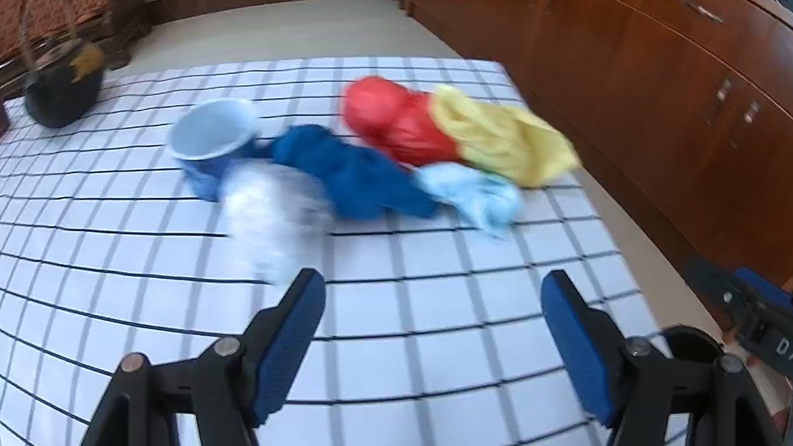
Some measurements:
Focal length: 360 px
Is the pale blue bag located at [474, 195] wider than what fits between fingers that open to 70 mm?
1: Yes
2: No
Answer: 2
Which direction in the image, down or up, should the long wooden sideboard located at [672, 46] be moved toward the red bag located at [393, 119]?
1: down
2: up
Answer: 1
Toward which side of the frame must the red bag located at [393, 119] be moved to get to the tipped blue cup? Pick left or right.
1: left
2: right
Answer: 1
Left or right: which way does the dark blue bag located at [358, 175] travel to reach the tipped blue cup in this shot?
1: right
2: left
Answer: 2
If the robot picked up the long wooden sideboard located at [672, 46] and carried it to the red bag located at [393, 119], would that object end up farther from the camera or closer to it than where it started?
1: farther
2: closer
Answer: 2
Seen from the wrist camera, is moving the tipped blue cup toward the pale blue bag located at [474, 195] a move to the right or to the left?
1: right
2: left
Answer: 1
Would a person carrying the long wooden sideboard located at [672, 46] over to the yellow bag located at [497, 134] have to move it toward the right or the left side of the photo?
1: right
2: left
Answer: 2
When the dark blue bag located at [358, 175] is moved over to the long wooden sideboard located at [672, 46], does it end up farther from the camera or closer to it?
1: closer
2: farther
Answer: 2
